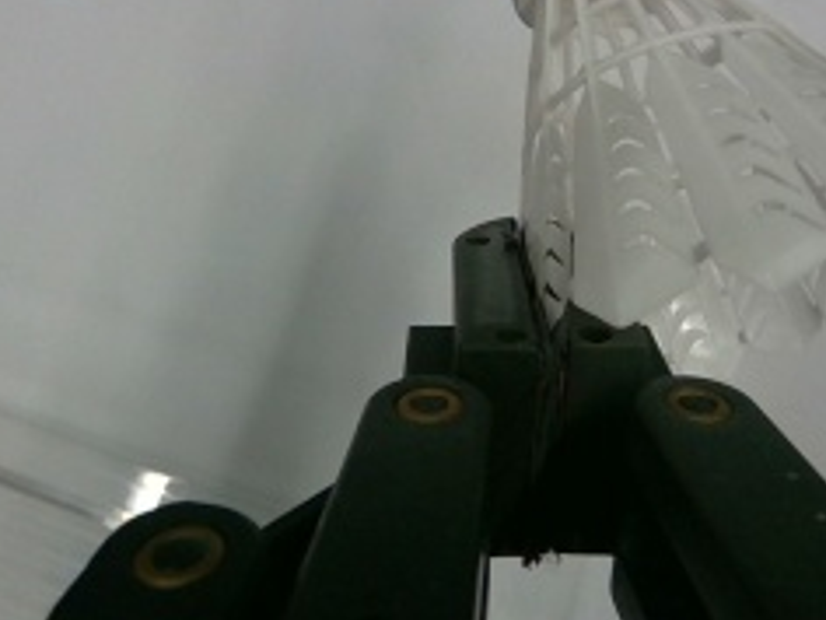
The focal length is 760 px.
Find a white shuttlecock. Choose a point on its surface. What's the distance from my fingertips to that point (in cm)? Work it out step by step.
Where the fingertips would meet: at (512, 310), depth: about 11.4 cm
White shuttlecock: at (733, 127), depth: about 8.3 cm
Forward = object depth - fingertip depth = 8.3 - 11.4 = -3.1 cm
Right of the fingertips: about 2.1 cm
Down from the fingertips: about -2.2 cm
Straight-line distance = sqrt(forward^2 + right^2 + down^2) = sqrt((-3.1)^2 + 2.1^2 + (-2.2)^2) = 4.3 cm
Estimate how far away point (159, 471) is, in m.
0.27
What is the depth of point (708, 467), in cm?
6.6
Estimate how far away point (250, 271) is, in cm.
27.7
